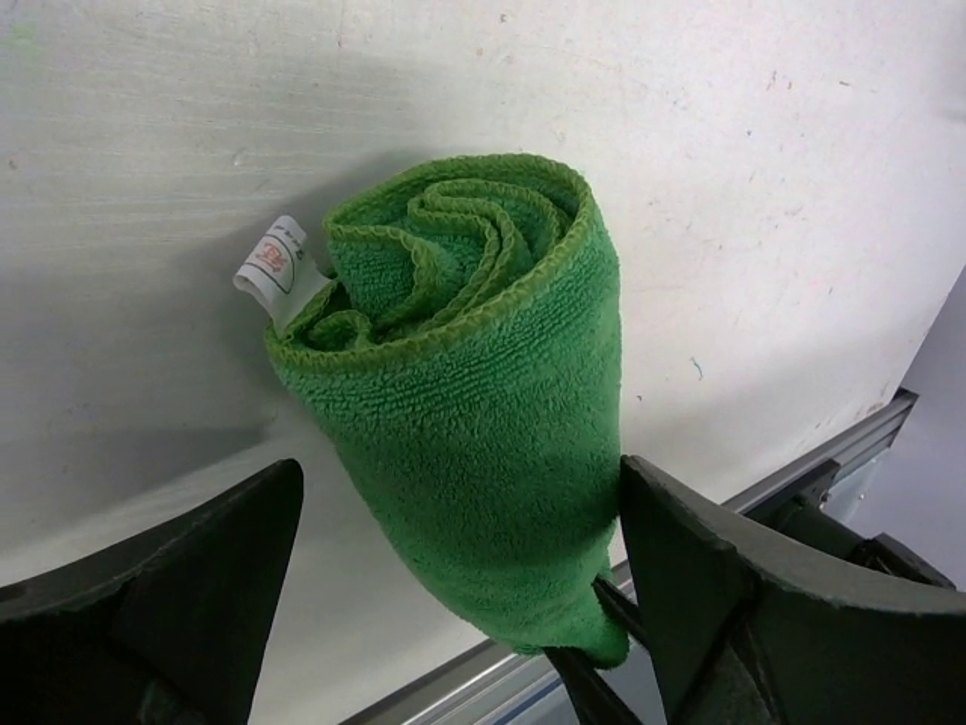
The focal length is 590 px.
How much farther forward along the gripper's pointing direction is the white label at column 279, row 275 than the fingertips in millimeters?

17

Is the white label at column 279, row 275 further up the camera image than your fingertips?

yes

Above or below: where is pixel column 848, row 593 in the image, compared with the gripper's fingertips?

below

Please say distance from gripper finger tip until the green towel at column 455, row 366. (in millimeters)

59

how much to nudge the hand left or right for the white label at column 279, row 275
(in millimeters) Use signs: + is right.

-37

